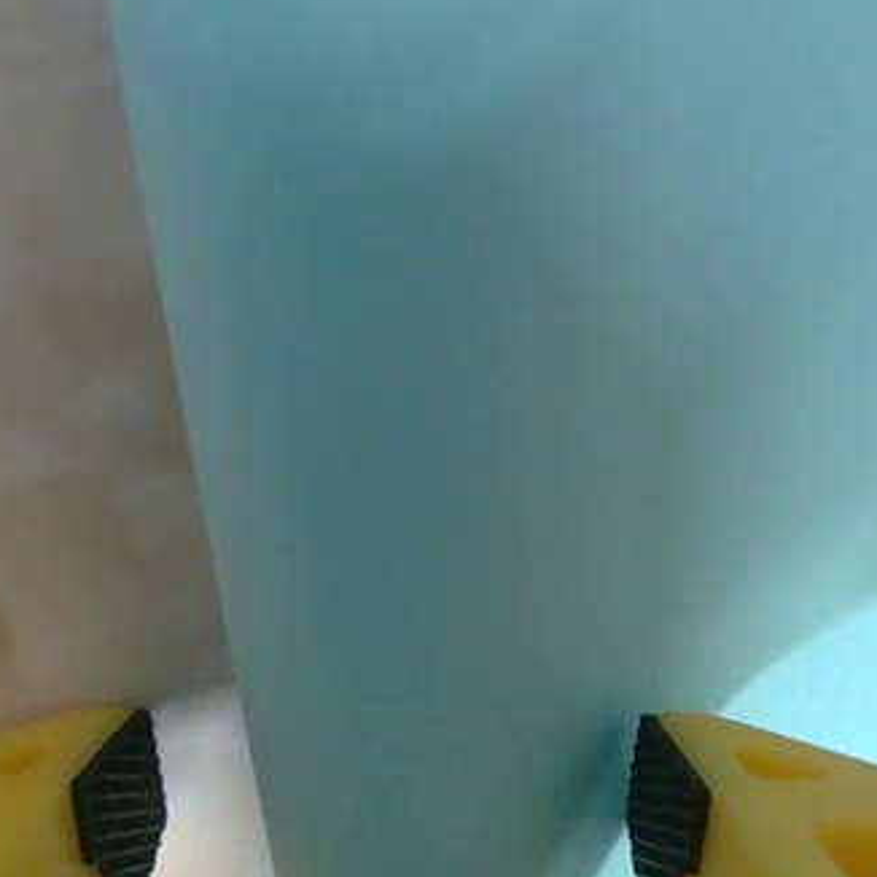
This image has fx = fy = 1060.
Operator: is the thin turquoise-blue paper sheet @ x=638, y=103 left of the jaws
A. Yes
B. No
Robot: B
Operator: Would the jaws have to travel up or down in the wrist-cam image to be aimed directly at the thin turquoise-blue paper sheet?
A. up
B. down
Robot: A
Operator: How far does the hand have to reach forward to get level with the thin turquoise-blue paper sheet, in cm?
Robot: 1.6 cm
